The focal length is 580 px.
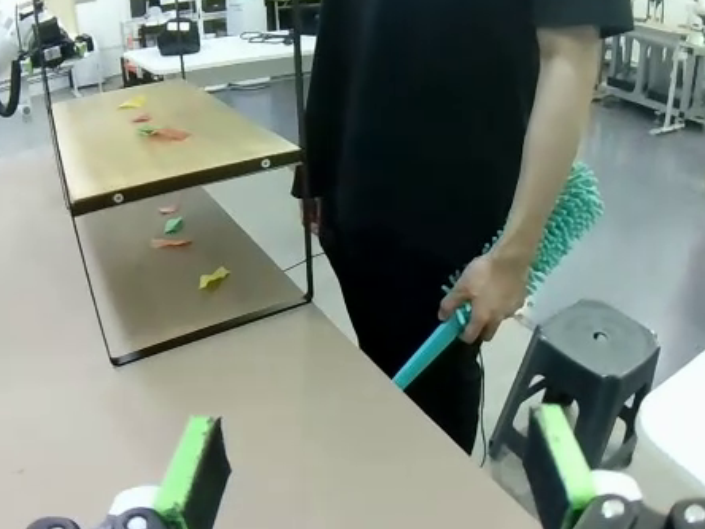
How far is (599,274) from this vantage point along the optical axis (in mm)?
2210

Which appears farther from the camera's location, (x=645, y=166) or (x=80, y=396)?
(x=645, y=166)

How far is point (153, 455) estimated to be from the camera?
15.67 inches

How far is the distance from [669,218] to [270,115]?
8.275 feet

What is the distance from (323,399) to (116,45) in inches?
243.20

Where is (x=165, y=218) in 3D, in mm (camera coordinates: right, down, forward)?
(-253, -62, 749)

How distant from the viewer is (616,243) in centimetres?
243.6

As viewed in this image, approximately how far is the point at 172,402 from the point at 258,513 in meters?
0.14

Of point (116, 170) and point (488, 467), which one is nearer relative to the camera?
point (116, 170)

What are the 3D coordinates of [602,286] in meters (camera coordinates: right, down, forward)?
(0.998, 0.092, 2.140)

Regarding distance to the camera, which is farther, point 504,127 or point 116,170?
point 504,127

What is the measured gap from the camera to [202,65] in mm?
1755

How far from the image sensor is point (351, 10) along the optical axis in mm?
676

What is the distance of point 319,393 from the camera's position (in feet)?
1.51

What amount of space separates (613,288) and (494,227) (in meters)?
1.67

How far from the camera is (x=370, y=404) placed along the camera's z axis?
0.45 m

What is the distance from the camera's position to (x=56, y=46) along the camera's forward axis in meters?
0.91

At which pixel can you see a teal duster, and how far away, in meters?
(566, 221), 0.696 meters
